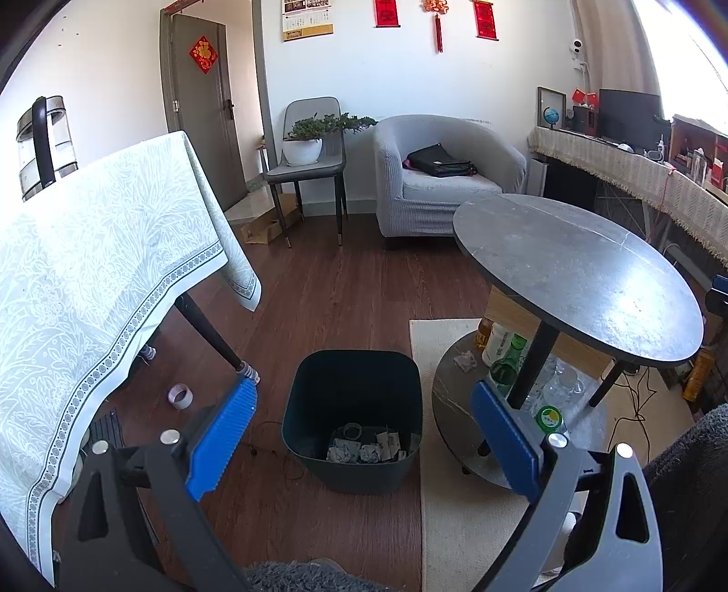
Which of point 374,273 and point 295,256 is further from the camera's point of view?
point 295,256

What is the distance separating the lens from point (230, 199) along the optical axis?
7.844 ft

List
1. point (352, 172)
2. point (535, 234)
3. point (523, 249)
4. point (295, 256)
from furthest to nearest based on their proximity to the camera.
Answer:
point (352, 172) → point (295, 256) → point (535, 234) → point (523, 249)

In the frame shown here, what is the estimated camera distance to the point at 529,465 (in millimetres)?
63

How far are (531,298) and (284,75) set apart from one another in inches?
73.98

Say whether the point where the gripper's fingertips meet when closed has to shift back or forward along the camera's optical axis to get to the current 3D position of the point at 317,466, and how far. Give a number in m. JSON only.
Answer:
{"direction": "forward", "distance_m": 0.244}

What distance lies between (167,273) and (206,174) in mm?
2173

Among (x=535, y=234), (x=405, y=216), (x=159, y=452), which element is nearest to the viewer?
(x=159, y=452)

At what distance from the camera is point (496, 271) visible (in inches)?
11.00

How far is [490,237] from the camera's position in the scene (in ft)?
1.146

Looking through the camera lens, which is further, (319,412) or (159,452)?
(319,412)

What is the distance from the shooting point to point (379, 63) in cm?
122.3

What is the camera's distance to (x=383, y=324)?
989 mm

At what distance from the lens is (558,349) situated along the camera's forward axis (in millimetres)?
362

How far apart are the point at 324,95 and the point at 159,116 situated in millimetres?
1271

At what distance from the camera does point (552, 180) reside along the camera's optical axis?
1.300 metres

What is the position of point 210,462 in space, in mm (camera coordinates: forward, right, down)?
(72, -51, 54)

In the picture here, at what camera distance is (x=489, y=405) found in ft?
0.321

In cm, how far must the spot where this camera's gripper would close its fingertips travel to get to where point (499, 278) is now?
21.0

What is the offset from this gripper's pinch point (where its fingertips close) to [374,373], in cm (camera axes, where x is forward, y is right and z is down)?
(42.2, 2.6, 11.0)

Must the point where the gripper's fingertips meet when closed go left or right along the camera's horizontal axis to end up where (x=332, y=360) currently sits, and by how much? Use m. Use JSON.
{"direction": "left", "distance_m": 0.057}

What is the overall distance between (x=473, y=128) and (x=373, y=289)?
109.2cm

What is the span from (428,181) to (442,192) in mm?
81

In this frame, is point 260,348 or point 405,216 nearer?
point 260,348

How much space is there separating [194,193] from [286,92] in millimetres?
1480

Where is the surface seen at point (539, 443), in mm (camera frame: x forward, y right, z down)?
(69, 58, 46)

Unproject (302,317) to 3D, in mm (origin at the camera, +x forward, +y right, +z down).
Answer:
(1051, -224, 58)
